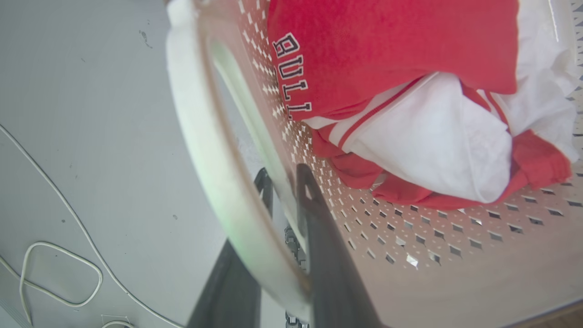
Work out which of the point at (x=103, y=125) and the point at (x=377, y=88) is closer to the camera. the point at (x=377, y=88)
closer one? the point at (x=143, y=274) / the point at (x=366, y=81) the point at (x=366, y=81)
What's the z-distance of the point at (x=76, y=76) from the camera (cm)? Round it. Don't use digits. forty-eight centimetres
